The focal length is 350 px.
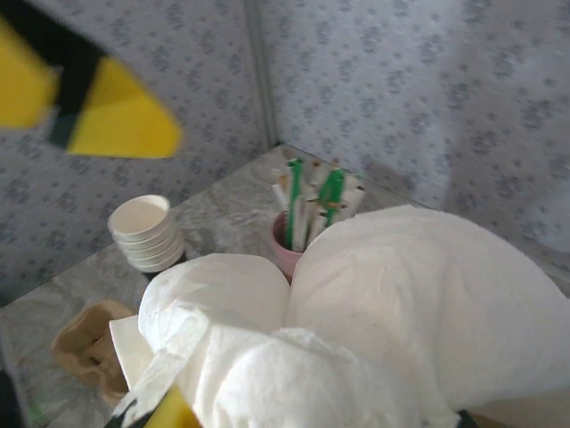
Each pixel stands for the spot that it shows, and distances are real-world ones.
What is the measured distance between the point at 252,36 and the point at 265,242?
49.1cm

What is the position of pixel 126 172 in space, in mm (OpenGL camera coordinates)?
(-352, 92, -761)

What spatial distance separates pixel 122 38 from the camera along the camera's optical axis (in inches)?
25.22

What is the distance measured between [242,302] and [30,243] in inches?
30.70

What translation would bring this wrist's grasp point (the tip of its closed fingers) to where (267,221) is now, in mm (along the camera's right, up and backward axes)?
(-40, 20, -639)

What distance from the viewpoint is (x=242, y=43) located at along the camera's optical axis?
32.11 inches

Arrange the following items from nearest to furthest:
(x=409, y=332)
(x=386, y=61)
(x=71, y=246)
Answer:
(x=409, y=332)
(x=386, y=61)
(x=71, y=246)

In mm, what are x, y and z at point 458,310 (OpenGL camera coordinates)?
(41, -23, -83)

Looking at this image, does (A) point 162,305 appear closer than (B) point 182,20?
Yes

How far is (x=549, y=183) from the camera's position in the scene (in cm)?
52.4

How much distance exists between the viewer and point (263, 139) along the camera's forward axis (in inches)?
39.24

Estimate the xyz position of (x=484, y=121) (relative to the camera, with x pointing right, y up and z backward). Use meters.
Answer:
(0.315, 0.148, -0.550)

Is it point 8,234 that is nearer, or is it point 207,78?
point 8,234

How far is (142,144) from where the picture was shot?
18.7 centimetres

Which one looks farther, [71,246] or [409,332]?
[71,246]

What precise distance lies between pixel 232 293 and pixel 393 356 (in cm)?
4.2

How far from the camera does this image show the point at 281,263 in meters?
0.484

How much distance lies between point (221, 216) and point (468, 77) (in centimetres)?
52.8

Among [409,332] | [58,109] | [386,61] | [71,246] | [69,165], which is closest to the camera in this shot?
[409,332]

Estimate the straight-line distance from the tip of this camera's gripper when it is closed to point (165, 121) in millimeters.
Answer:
141

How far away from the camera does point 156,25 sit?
670 millimetres

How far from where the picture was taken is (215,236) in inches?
28.19

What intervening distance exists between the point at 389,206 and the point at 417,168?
92 millimetres

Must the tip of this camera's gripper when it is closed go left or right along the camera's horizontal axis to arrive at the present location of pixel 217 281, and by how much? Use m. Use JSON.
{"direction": "left", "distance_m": 0.020}

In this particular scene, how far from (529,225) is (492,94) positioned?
0.230 m

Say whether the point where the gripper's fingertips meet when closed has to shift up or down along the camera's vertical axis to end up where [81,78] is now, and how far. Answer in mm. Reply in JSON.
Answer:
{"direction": "up", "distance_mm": 107}

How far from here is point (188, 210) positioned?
0.791m
